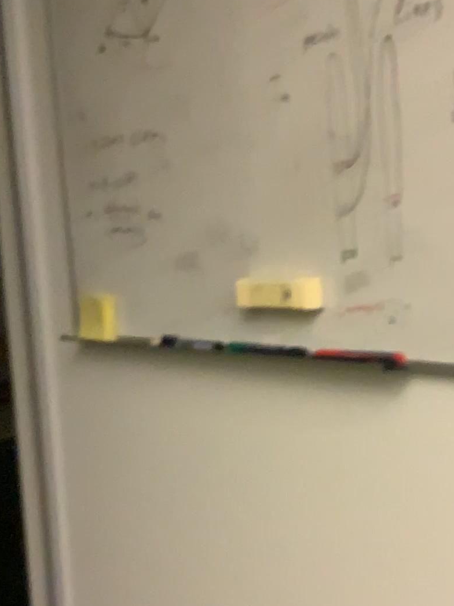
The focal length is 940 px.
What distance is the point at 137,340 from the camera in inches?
62.5

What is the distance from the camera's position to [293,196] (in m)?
1.29

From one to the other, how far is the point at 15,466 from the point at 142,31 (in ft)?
2.88

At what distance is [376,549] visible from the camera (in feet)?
4.14

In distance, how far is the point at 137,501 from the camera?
5.46 feet

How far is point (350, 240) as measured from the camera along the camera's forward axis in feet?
4.01

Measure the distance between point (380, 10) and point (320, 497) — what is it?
2.18 feet

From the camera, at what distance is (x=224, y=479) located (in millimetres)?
1482

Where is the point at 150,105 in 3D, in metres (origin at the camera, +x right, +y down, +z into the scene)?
(-0.12, -0.31, 1.49)

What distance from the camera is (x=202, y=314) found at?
4.78 ft

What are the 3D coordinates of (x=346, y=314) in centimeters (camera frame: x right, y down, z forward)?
(16, 1, 123)

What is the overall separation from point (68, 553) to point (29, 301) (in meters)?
0.51

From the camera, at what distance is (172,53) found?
144 centimetres

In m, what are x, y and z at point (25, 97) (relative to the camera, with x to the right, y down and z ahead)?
(-0.35, -0.36, 1.69)

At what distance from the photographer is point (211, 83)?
139 centimetres

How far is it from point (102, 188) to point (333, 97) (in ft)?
1.74
